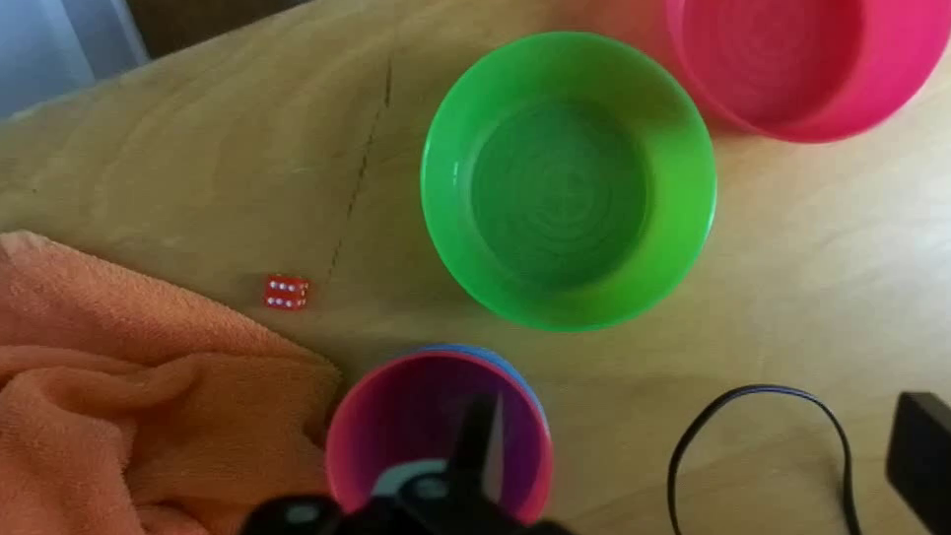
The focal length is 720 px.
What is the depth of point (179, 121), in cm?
32.4
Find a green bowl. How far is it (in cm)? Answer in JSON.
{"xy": [454, 187], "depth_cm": 31.9}
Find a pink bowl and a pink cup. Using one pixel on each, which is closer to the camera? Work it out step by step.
Pink bowl: at (909, 53), depth ≈ 30.9 cm
Pink cup: at (388, 412), depth ≈ 26.2 cm
Depths: 26.2 < 30.9
Closer to the camera: pink cup
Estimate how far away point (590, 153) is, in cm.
33.3
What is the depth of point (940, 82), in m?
0.341
